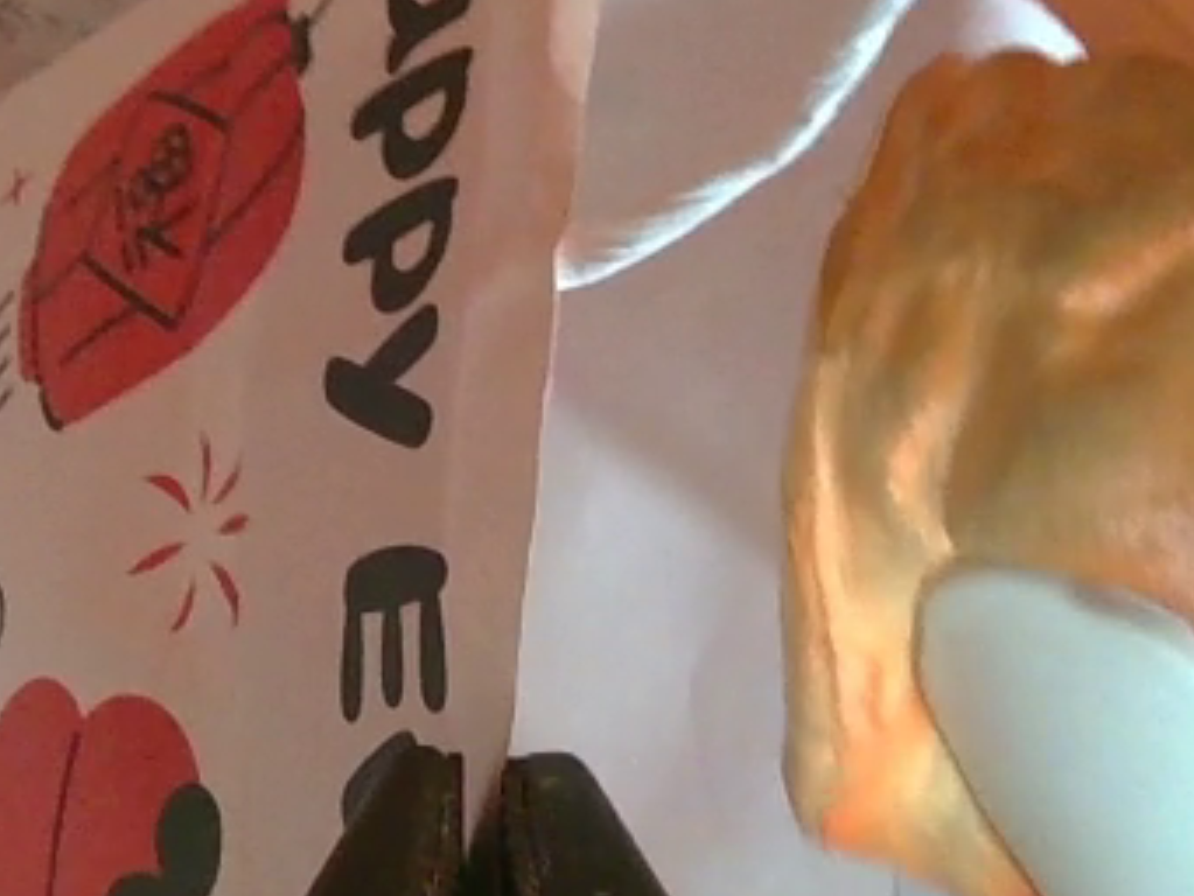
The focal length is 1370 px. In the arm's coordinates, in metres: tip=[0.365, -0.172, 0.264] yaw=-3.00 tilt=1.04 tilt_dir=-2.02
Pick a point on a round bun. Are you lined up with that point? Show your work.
Round bun: pixel (1094, 362)
Going straight down, the gripper lands at: (182, 815)
Error right in the picture ≈ 0.044 m
Error up in the picture ≈ 0.035 m
Picture right, in the arm's axes = (cos(yaw), sin(yaw)) = (cos(-3.00), sin(-3.00)) = (-0.990, -0.141)
Picture up, in the arm's axes = (-sin(yaw), cos(yaw)) = (0.141, -0.990)
Move = error right × picture right + error up × picture up = 0.044 × (-0.990, -0.141) + 0.035 × (0.141, -0.990) = (-0.039, -0.041) m
Goal = tip + move = (0.365, -0.172) + (-0.039, -0.041) = (0.326, -0.213) m
Distance to move = √((-0.039)² + (-0.041)²) = 0.057 m
Lined up (within 0.02 m)? 0.057 ≥ 0.02, so no
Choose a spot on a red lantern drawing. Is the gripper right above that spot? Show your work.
Red lantern drawing: pixel (166, 215)
Going straight down, the gripper lands at: (182, 815)
Error right in the picture ≈ 0.000 m
Error up in the picture ≈ 0.063 m
Picture right, in the arm's axes = (cos(yaw), sin(yaw)) = (cos(-3.00), sin(-3.00)) = (-0.990, -0.141)
Picture up, in the arm's axes = (-sin(yaw), cos(yaw)) = (0.141, -0.990)
Move = error right × picture right + error up × picture up = 0.000 × (-0.990, -0.141) + 0.063 × (0.141, -0.990) = (0.009, -0.062) m
Goal = tip + move = (0.365, -0.172) + (0.009, -0.062) = (0.374, -0.234) m
Distance to move = √(0.009² + (-0.062)²) = 0.063 m
Lined up (within 0.02 m)? 0.063 ≥ 0.02, so no
